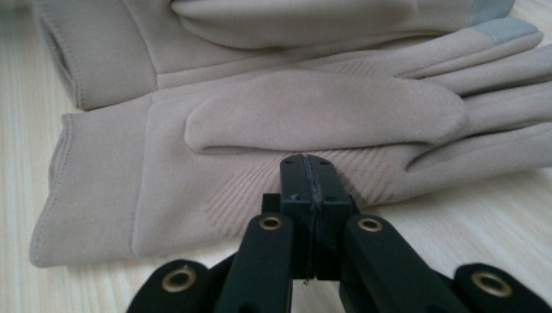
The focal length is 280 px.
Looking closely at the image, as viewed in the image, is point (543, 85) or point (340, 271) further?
point (543, 85)

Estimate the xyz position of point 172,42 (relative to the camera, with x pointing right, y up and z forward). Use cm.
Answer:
(-5.9, 6.5, 16.0)

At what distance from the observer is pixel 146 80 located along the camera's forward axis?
165 mm

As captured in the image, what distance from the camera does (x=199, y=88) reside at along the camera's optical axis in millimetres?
163

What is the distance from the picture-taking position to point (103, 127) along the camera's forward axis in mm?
149

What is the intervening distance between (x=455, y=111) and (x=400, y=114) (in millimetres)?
19

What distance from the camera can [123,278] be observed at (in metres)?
0.099

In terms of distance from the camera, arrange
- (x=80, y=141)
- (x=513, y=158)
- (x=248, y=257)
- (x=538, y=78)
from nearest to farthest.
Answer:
(x=248, y=257)
(x=513, y=158)
(x=538, y=78)
(x=80, y=141)

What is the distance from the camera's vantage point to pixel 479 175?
3.89 inches

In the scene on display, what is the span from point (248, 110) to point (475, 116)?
3.58 inches

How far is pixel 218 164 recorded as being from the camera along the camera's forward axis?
11.9cm

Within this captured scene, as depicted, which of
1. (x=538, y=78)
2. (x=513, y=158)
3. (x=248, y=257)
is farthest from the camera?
(x=538, y=78)

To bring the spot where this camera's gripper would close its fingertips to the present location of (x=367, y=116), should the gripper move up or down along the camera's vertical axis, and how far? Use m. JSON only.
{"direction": "up", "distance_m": 0.022}

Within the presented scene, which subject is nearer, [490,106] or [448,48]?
[490,106]

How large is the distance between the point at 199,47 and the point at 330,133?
10.1cm

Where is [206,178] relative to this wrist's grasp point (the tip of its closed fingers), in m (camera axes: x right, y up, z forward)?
(-0.037, -0.002, 0.003)

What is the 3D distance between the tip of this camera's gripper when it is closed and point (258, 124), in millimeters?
25

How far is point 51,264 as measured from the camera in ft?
0.328

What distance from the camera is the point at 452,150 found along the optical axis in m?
0.104

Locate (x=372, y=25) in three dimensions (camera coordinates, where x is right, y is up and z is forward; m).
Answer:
(0.052, 0.070, 0.151)

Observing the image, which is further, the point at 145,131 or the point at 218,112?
the point at 145,131

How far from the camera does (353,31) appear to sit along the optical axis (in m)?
0.155

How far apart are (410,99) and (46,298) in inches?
6.74

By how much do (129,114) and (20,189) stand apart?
0.225 feet

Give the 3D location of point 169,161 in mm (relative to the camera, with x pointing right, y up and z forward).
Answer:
(-46, -2, 123)

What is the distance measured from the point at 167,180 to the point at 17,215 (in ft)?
0.300

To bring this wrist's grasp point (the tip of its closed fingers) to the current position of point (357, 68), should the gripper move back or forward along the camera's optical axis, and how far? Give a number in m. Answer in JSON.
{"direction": "forward", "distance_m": 0.037}
